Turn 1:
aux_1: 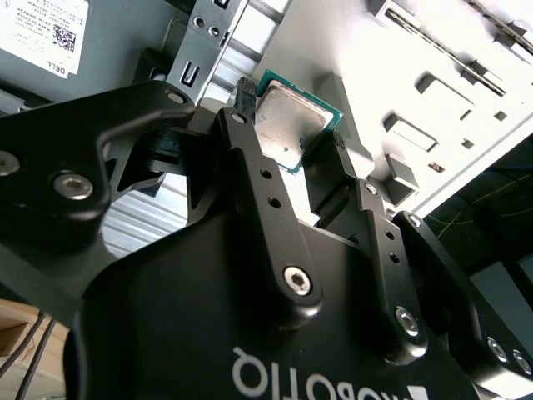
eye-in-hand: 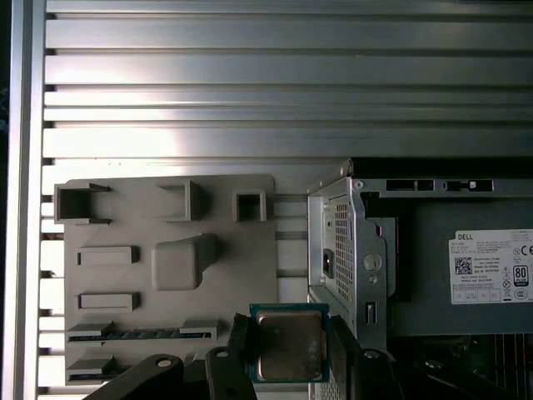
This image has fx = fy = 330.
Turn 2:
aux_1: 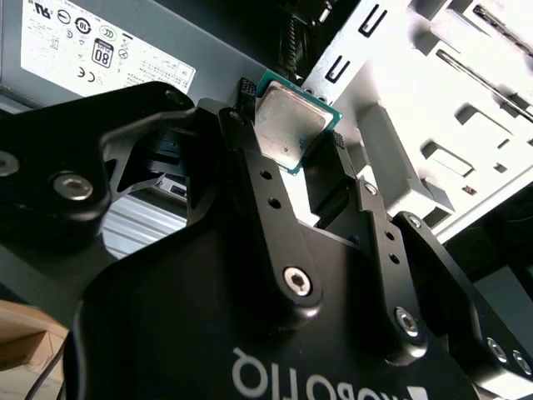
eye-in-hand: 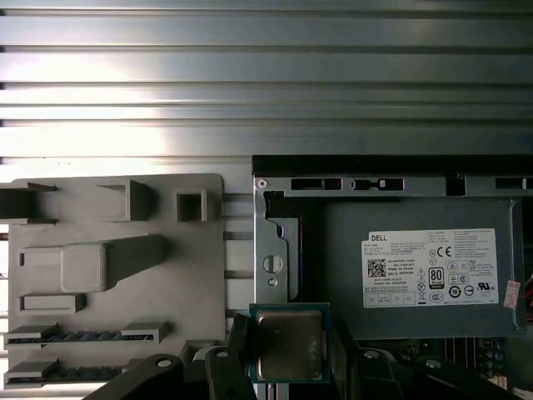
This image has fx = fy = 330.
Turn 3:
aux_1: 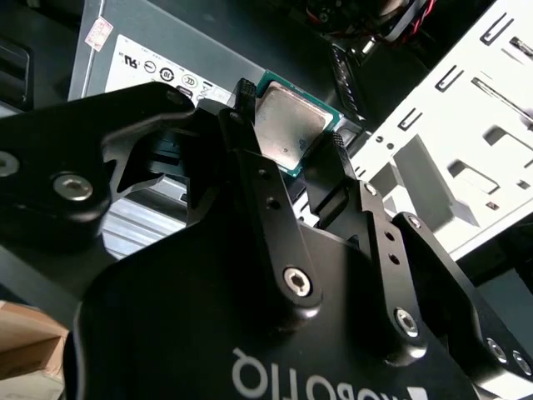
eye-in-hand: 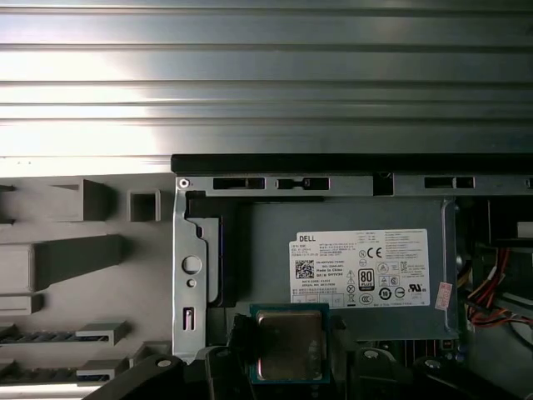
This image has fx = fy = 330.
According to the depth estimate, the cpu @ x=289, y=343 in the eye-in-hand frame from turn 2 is 5.9 inches from the camera.
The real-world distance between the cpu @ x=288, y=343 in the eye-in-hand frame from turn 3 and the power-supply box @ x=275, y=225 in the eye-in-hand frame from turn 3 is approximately 2.4 inches.
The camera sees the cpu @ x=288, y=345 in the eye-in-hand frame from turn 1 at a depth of 5.9 inches.
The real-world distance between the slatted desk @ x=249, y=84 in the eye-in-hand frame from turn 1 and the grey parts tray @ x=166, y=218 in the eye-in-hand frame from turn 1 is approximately 6.5 inches.
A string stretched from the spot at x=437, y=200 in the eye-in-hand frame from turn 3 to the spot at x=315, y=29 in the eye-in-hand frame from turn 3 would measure 9.8 inches.
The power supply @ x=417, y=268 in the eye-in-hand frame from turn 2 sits 7.3 inches from the camera.
